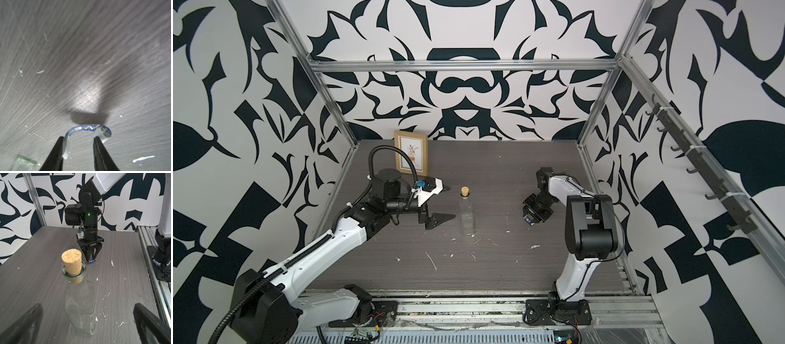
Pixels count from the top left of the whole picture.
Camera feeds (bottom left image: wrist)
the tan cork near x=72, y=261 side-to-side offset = left by 0.6 inches
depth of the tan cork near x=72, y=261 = 4.0 inches
